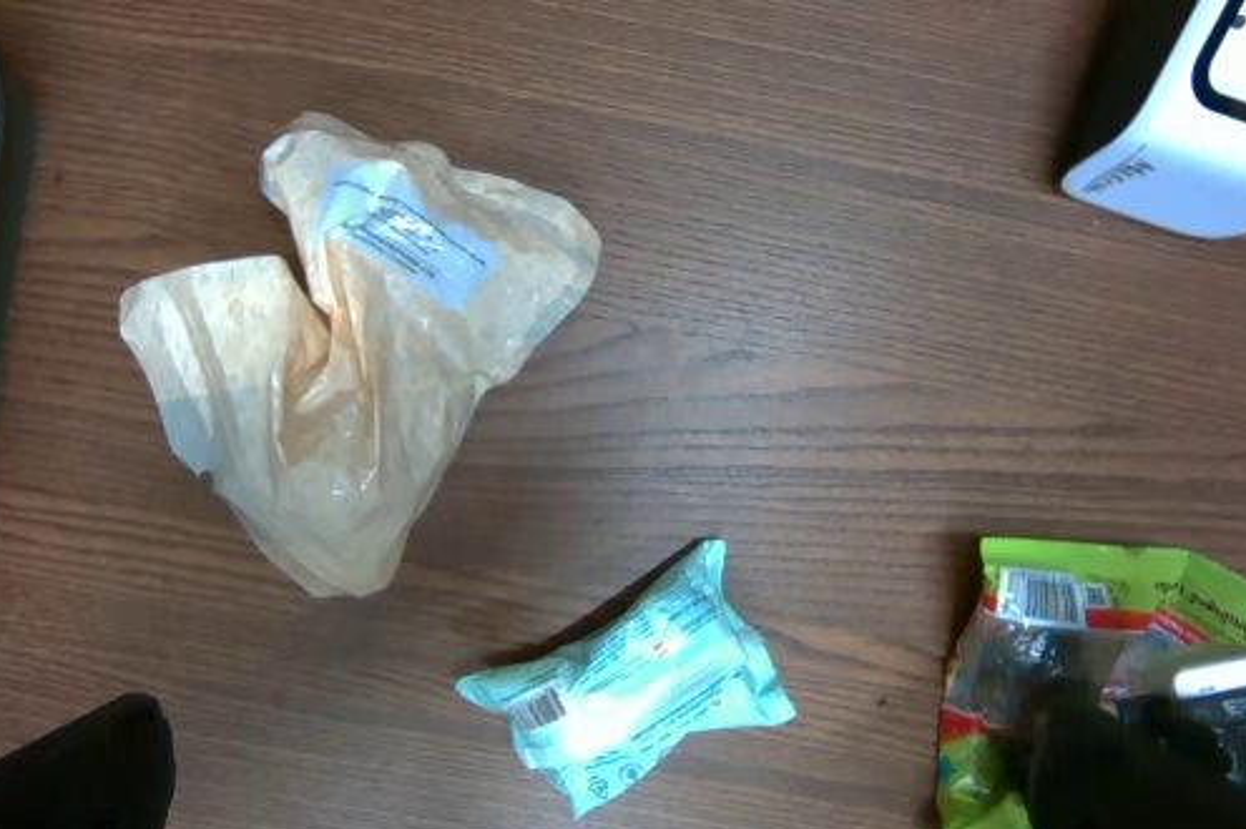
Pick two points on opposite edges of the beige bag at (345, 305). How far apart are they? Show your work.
True size ≈ 16.1 cm
Endpoints: (219, 493), (446, 158)
Size in the image = sqrt((446 - 219)^2 + (493 - 158)^2) = 405 px
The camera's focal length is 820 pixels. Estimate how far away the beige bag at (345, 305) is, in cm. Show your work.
Depth = focal length * true size / size in the image = 820 * 16.1 / 405 = 32.6 cm
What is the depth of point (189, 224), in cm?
35.6
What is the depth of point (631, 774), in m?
0.344
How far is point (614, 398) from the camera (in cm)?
37.2
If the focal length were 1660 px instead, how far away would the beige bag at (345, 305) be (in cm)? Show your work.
Depth = focal length * true size / size in the image = 1660 * 16.1 / 405 = 66.0 cm
